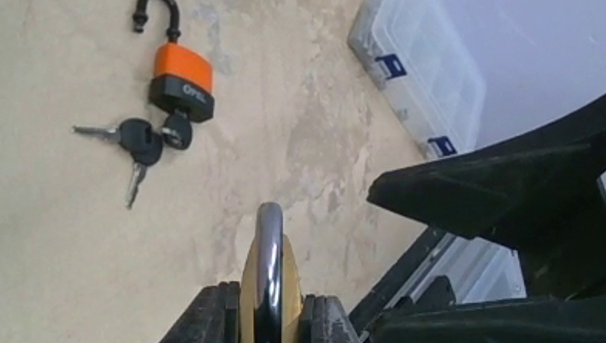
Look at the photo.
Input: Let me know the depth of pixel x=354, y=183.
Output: 63.1 cm.
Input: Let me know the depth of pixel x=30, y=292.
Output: 36.3 cm.
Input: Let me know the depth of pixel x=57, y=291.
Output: 37.5 cm.
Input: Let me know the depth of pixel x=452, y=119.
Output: 72.3 cm.
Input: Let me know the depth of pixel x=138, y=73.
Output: 44.6 cm.
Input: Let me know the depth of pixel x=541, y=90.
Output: 78.6 cm.
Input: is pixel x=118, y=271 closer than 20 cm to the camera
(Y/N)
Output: N.
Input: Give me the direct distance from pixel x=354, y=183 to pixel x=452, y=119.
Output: 16.0 cm.
